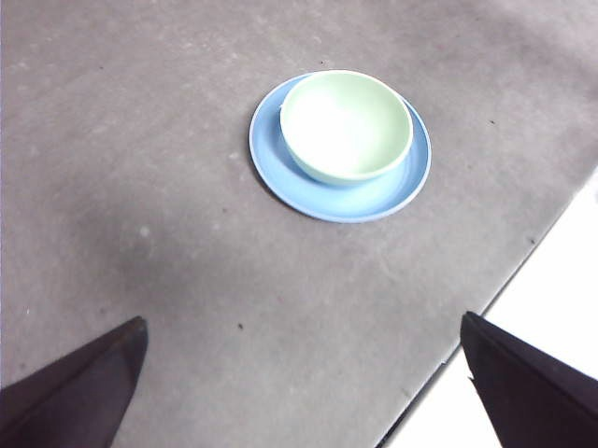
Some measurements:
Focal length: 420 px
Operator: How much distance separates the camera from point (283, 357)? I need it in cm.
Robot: 38.1
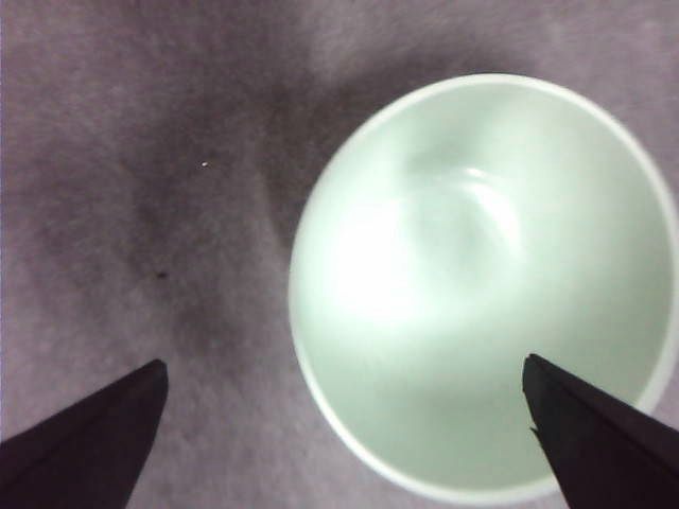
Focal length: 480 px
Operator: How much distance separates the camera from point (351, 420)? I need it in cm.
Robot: 15.6
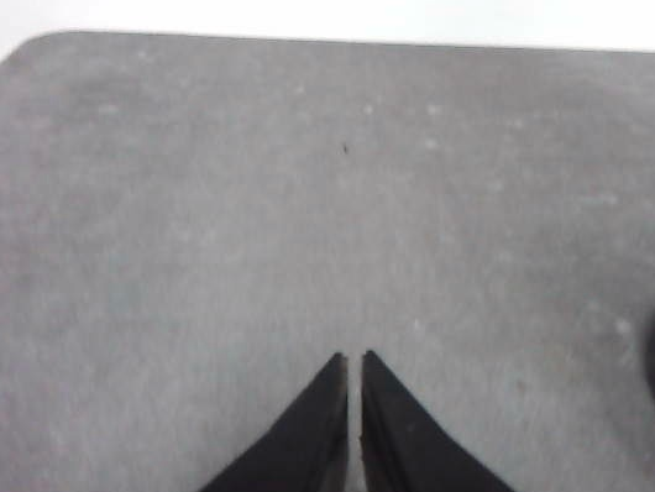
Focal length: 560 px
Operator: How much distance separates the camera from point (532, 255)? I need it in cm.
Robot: 36.8
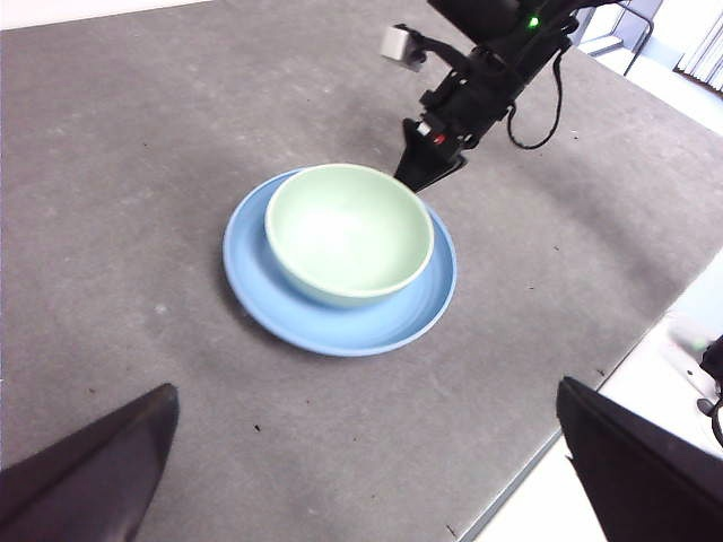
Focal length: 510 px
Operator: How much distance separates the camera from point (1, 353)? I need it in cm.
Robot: 38.3
